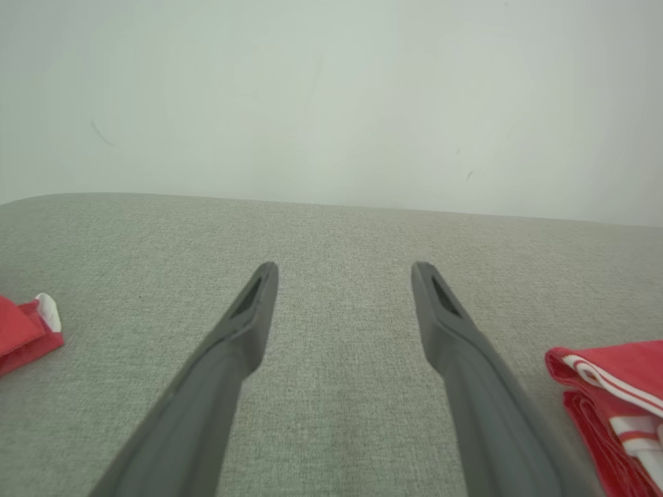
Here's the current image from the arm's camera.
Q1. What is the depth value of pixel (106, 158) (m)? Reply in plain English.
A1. The distance from the camera to pixel (106, 158) is 0.487 m.

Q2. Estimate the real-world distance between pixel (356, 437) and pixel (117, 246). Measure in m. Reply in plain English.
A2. The vector from pixel (356, 437) to pixel (117, 246) has a length of 0.232 m.

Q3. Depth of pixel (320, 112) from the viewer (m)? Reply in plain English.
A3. Looking through the camera, pixel (320, 112) is about 0.471 m away.

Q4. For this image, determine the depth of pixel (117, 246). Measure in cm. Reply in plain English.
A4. Pixel (117, 246) lies at roughly 26.9 cm from the camera.

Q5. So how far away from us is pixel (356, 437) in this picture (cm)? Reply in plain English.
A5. The range from the camera to pixel (356, 437) is 15.5 cm.

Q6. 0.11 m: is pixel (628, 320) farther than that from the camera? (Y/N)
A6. Y

